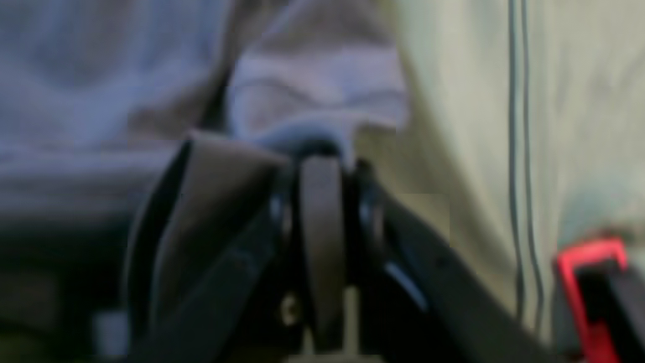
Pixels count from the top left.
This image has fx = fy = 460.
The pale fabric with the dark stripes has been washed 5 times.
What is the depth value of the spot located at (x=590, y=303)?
18.9 cm.

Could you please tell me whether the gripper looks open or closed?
It looks closed

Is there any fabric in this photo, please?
Yes, there is

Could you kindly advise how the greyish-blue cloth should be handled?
Hold it gently and lift it slowly so that it doesn't snag or stretch.

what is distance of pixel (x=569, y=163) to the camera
21.2 cm.

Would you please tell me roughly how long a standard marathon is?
About 42.2 kilometres

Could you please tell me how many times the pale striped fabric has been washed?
5 times

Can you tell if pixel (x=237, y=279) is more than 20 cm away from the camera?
Nope.

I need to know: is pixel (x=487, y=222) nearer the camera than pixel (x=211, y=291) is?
Nope.

